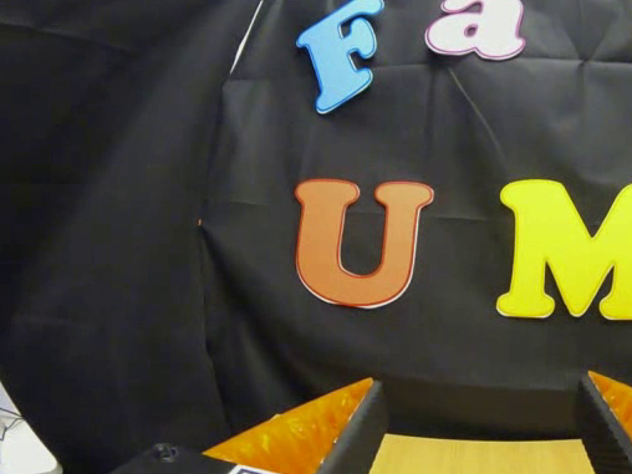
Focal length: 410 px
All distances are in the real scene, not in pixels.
pixel x=352, y=238 → pixel x=479, y=316 length: 320 mm
range to pixel x=418, y=1: 794 mm
line length pixel x=198, y=399 to pixel x=418, y=1: 1298 mm
